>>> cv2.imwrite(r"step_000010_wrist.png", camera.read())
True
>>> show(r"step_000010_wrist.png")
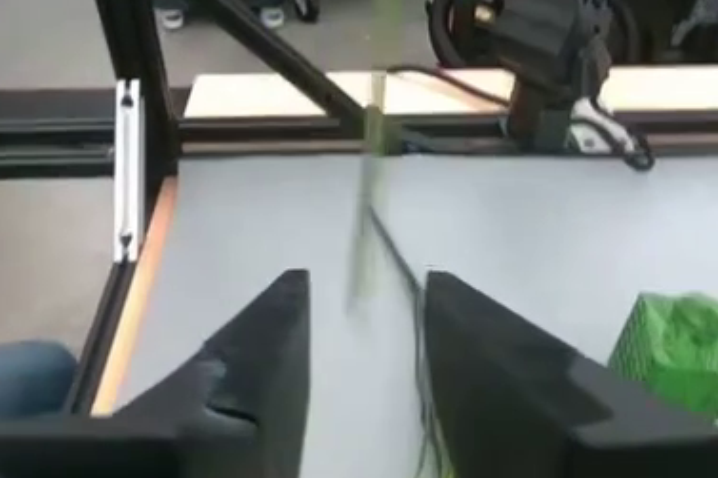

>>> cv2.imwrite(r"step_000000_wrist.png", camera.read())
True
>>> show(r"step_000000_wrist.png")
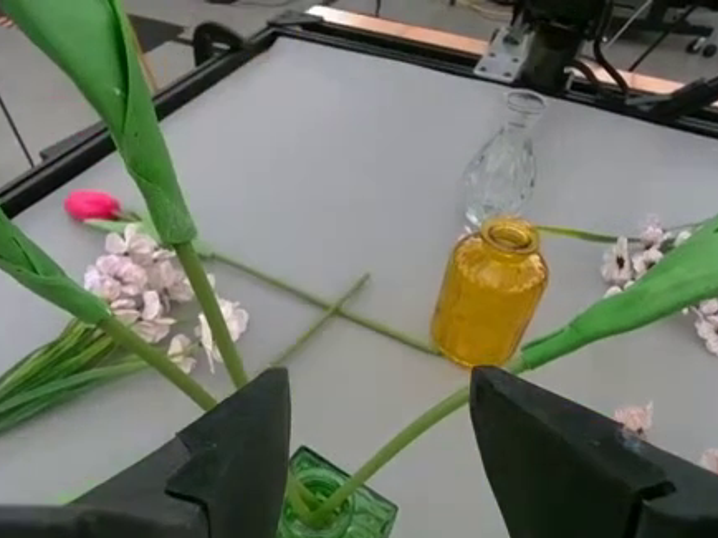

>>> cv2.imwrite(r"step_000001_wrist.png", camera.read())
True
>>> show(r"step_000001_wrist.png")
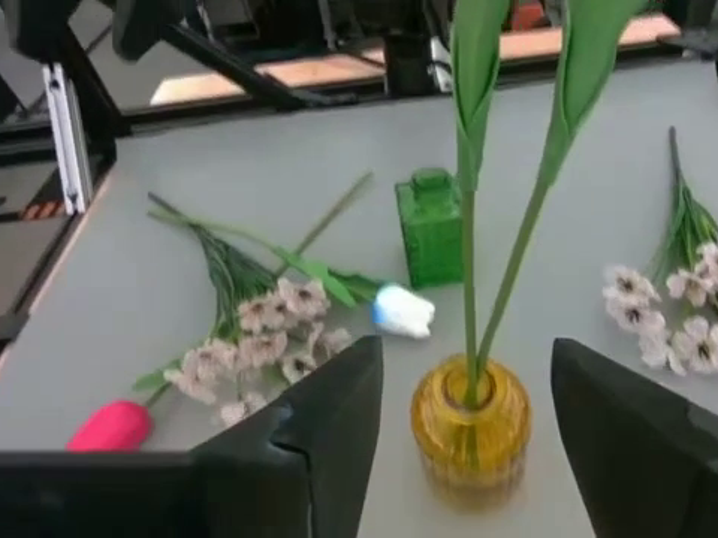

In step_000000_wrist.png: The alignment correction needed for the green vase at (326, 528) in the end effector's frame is 0.010 meters left and 0.099 meters down.
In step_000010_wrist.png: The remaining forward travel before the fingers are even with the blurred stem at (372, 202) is 0.401 meters.
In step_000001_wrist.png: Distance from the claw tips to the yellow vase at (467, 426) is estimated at 0.119 meters.
